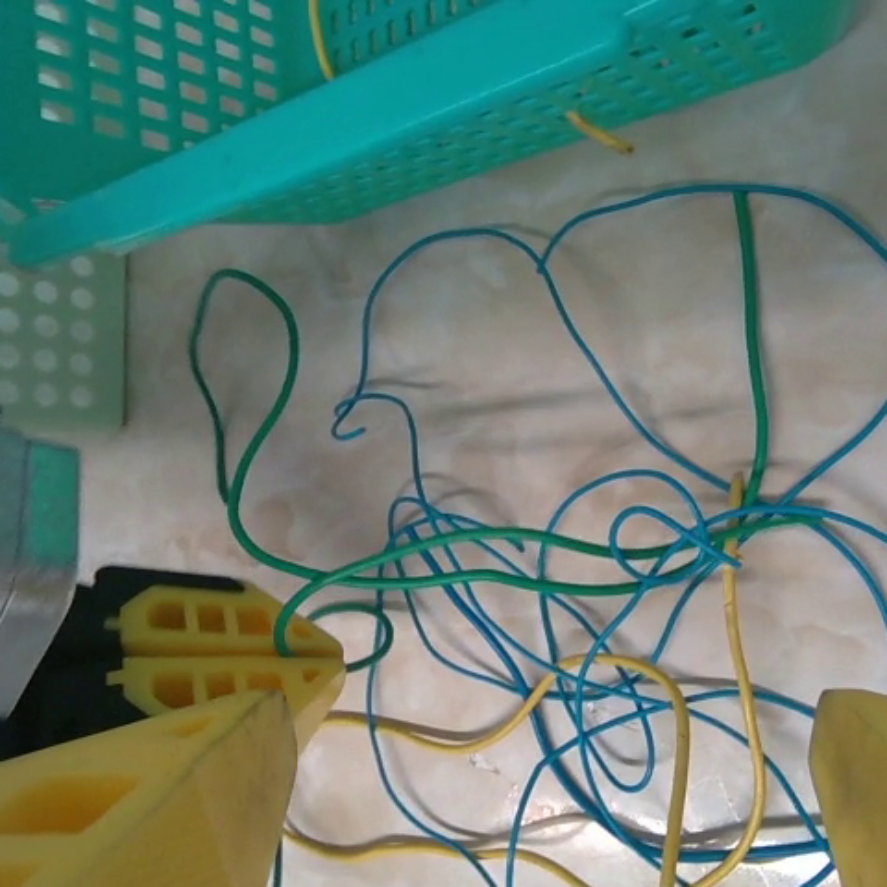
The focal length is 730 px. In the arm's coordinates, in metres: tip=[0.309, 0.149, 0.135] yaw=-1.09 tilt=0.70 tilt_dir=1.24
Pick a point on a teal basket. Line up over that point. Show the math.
Teal basket: pixel (132, 121)
Spot straight below the gripper: (773, 592)
Error right in the picture ≈ -0.182 m
Error up in the picture ≈ 0.147 m
Picture right, in the arm's axes = (cos(yaw), sin(yaw)) = (cos(-1.09), sin(-1.09)) = (0.462, -0.887)
Picture up, in the arm's axes = (-sin(yaw), cos(yaw)) = (0.887, 0.462)
Move = error right × picture right + error up × picture up = -0.182 × (0.462, -0.887) + 0.147 × (0.887, 0.462) = (0.046, 0.229) m
New position = tip + move = (0.309, 0.149) + (0.046, 0.229) = (0.355, 0.378) m
Length of the move = √(0.046² + 0.229²) = 0.234 m
Lined up before the move (within 0.02 m)? 0.234 ≥ 0.02, so no
